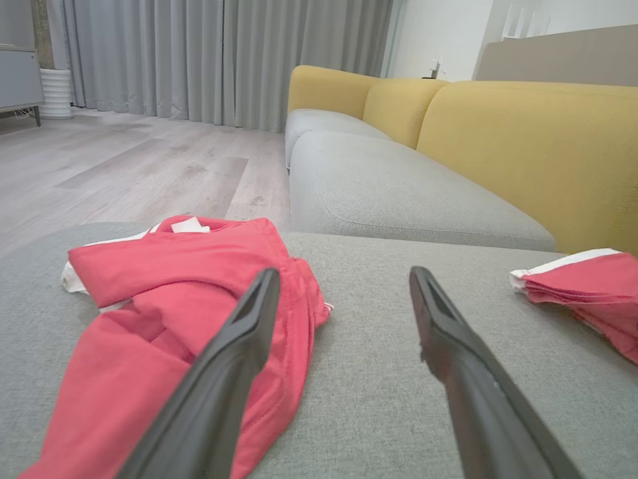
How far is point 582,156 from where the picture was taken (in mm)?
702

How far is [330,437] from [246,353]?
5.15 inches

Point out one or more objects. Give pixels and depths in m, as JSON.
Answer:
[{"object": "crumpled garment", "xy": [184, 287], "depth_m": 0.196}, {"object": "cabinet", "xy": [4, 73], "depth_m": 2.009}]

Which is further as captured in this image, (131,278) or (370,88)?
(370,88)

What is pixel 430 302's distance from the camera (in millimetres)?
89

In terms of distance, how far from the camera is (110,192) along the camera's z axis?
1.462 m

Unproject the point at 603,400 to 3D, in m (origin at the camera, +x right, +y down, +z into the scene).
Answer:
(0.210, 0.118, 0.211)

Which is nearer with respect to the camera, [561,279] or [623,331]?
[623,331]

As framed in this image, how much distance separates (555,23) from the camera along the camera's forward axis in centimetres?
151.2

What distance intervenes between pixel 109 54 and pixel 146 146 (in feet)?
5.284

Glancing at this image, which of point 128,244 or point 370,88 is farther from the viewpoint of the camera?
point 370,88

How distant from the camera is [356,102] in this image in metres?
2.696

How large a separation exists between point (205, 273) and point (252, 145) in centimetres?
269.5

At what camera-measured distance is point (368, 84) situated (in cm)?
263.6

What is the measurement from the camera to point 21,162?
1.661 meters

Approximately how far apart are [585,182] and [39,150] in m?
2.465

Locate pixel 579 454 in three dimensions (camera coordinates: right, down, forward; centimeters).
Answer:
(16.0, 13.2, 17.5)

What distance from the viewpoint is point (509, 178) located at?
933 mm
